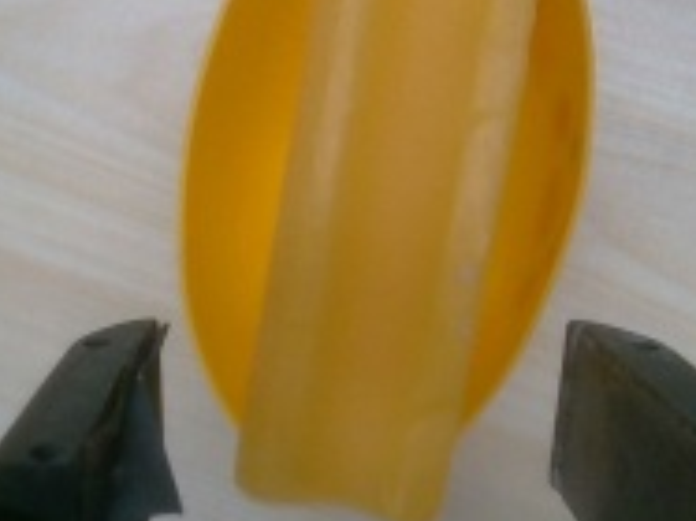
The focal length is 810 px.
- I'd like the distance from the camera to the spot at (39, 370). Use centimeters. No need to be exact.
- roughly 22 cm
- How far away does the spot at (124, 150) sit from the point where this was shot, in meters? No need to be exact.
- roughly 0.22 m
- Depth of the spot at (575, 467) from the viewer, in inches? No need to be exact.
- roughly 4 in
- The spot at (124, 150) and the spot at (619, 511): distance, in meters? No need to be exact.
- roughly 0.17 m
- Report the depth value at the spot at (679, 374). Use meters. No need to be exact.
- roughly 0.09 m
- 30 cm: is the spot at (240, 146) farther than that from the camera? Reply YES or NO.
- NO
